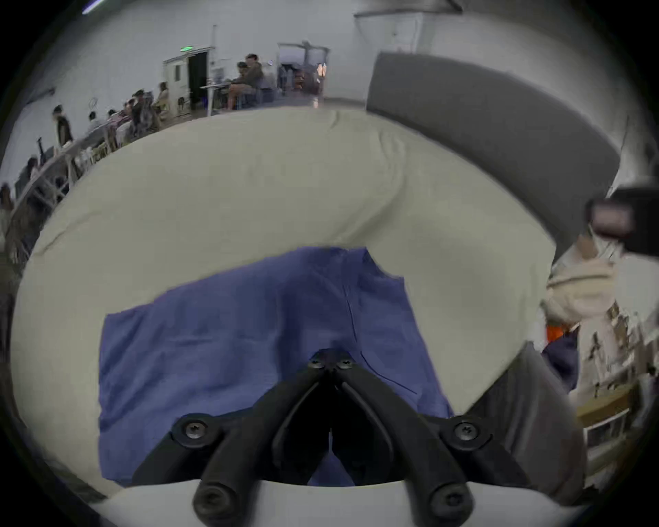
**Question:** checking depth order, the spot at (x=252, y=111) or the spot at (x=278, y=155) nearer the camera?
**Answer:** the spot at (x=278, y=155)

**Question:** Need to know if the spot at (x=278, y=249) is further from the camera than the spot at (x=280, y=177). (Y/N)
**Answer:** N

**Question:** What's the distance from my viewpoint to the spot at (x=431, y=110)? I need it in centimeters.
**Answer:** 69 cm

**Question:** Quick one: depth of the spot at (x=481, y=160)? I need it in centimeters.
**Answer:** 59 cm

